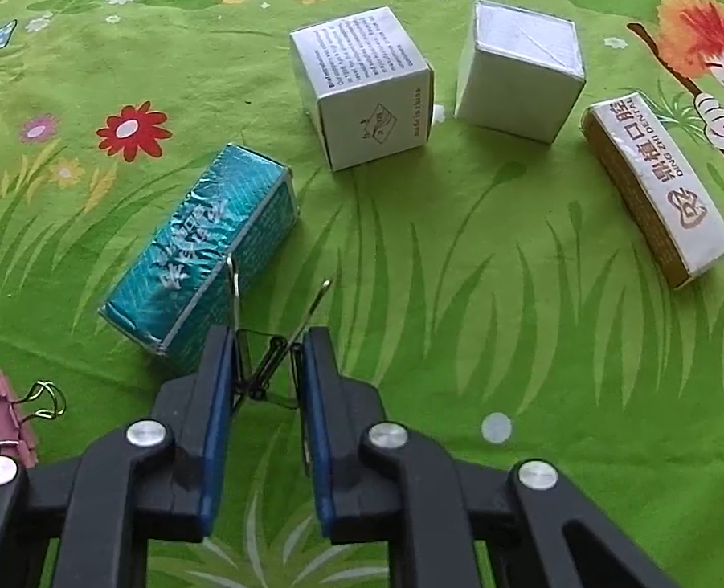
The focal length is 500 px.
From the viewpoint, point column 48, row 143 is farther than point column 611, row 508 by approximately 5.5 cm.
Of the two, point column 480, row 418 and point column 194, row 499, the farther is point column 480, row 418.
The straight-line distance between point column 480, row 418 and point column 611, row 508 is 5.8 cm.
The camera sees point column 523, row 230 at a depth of 17.3 cm.
